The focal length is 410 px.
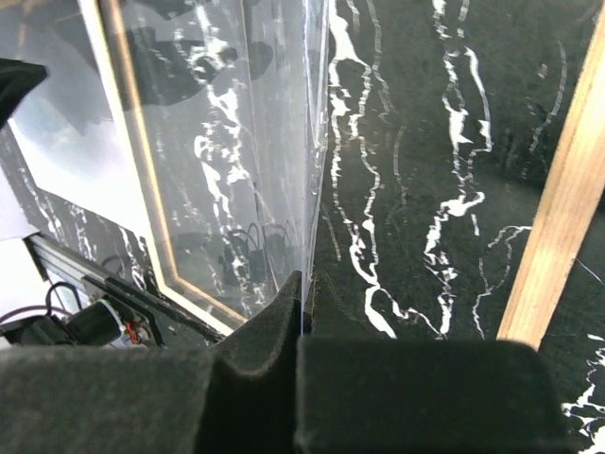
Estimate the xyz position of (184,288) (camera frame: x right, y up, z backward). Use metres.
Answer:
(-0.120, -0.062, -0.426)

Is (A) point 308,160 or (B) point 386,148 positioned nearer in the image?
(B) point 386,148

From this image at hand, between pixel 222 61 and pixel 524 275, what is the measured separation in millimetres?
214

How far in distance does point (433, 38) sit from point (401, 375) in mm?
175

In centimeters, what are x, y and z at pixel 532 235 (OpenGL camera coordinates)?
(10.4, -0.4, -17.8)

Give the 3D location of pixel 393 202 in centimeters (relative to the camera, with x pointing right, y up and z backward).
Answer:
(5.0, 1.3, -22.2)

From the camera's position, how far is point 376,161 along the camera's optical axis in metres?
0.217

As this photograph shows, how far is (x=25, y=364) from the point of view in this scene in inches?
1.33

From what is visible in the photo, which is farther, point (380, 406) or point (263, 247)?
point (263, 247)

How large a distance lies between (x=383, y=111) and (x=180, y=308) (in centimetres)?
36.0

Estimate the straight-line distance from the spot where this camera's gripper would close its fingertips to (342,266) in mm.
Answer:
122

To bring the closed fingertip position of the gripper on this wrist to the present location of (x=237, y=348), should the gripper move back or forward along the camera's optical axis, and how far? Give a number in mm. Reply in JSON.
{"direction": "back", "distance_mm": 71}

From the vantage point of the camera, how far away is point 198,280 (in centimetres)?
40.8

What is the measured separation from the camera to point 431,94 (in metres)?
0.183

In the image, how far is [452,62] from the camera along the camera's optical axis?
0.171 m

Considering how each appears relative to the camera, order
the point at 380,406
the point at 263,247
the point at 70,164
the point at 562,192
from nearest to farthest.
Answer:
the point at 380,406, the point at 562,192, the point at 263,247, the point at 70,164

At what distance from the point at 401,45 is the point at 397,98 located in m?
0.024

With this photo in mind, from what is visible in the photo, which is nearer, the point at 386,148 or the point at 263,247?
the point at 386,148

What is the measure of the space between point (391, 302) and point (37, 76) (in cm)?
34.3

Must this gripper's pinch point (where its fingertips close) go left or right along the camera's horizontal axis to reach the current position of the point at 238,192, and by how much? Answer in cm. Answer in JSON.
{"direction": "left", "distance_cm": 4.9}

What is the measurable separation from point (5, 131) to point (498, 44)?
68.0 cm

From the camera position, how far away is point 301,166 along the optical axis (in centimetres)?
25.7

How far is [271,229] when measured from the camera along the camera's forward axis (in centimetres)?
30.1

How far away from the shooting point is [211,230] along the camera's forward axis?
35.6 centimetres

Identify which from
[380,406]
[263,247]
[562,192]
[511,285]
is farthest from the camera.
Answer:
[263,247]

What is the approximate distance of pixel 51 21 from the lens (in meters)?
0.372

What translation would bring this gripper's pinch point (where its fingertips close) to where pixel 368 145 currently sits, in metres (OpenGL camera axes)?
(0.033, 0.063, -0.067)
